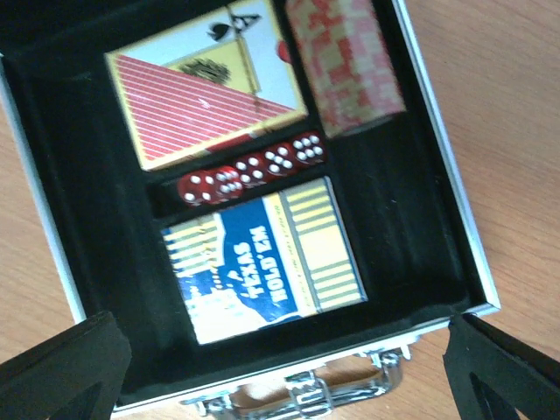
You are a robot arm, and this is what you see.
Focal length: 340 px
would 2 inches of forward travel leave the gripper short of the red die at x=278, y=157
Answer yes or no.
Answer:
yes
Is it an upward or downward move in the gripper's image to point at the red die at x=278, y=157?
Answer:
up
